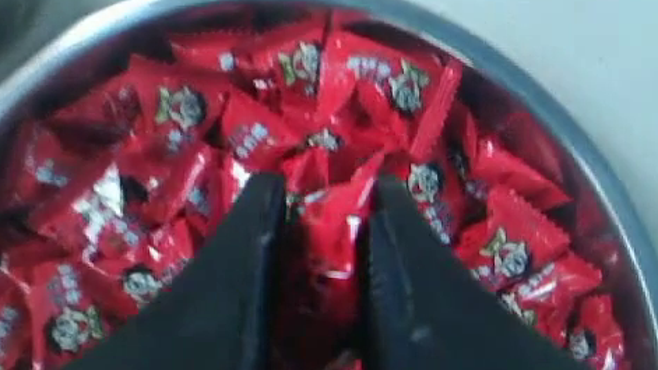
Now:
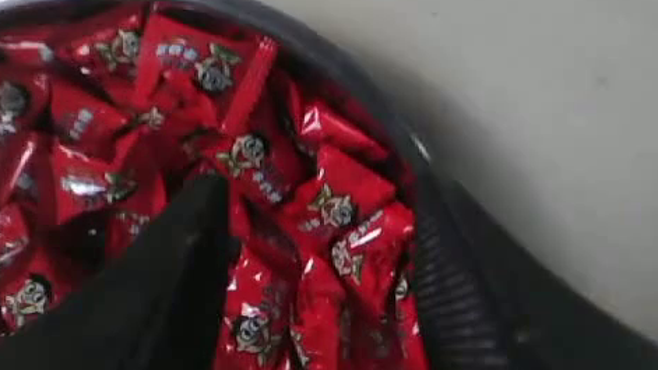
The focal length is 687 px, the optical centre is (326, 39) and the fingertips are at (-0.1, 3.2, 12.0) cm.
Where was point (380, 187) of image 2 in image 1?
[554, 237]
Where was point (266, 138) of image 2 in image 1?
[440, 172]
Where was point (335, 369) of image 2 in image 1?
out of view
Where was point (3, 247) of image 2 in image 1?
[166, 268]
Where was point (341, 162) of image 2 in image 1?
[516, 205]
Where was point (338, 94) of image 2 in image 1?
[521, 128]
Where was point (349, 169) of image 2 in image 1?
[524, 213]
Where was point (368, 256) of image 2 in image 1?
[540, 312]
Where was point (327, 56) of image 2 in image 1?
[518, 85]
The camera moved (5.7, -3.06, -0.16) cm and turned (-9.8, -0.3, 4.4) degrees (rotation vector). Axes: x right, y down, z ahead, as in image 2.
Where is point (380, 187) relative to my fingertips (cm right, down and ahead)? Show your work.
Same point in image 1: (554, 237)
Lens distortion: small
Without the rotation = (554, 237) rotated by (9.8, 0.3, -4.4) degrees = (560, 97)
Disparity in x = 560 - 380 = 180 px
Pixels from centre = 560 - 326 = 234 px
Depth = (focal length * move right - pixels from centre * move ahead) / disparity = (687 * 5.7 - 234 * (-0.16)) / 180 = (3915.9 - (-37.44)) / 180 = 3953.34 / 180 = 22.0 cm
Right of the camera = (x - centre x) * depth / focal length = (380 - 326) * 22.0 / 687 = 1.7 cm
Down from the camera = (y - centre y) * depth / focal length = (187 - 39) * 22.0 / 687 = 4.7 cm
Offset = (right, down, depth) - fingertips = (1.7, 4.7, 22.0) - (-0.1, 3.2, 12.0) = (1.8, 1.5, 10.0) cm
Between the fingers? no
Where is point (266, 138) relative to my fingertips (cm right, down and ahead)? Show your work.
Same point in image 1: (440, 172)
Lens distortion: small
Without the rotation = (440, 172) rotated by (9.8, 0.3, -4.4) degrees = (447, 44)
Disparity in x = 447 - 266 = 181 px
Pixels from centre = 447 - 326 = 121 px
Depth = (focal length * move right - pixels from centre * move ahead) / disparity = (687 * 5.7 - 121 * (-0.16)) / 181 = (3915.9 - (-19.36)) / 181 = 3935.26 / 181 = 21.7 cm
Right of the camera = (x - centre x) * depth / focal length = (266 - 326) * 21.7 / 687 = -1.9 cm
Down from the camera = (y - centre y) * depth / focal length = (138 - 39) * 21.7 / 687 = 3.1 cm
Offset = (right, down, depth) - fingertips = (-1.9, 3.1, 21.7) - (-0.1, 3.2, 12.0) = (-1.8, -0.1, 9.7) cm
Between the fingers? no
